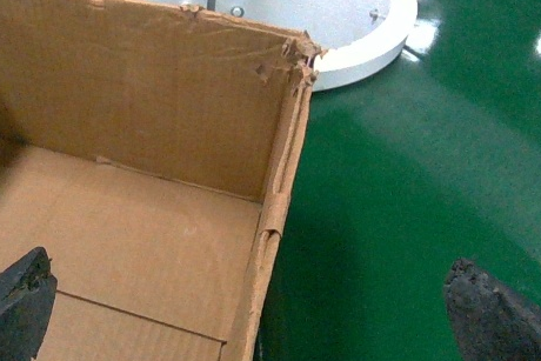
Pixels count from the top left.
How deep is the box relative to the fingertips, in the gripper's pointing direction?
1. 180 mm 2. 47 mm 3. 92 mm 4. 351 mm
4
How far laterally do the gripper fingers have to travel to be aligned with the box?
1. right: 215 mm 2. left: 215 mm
2
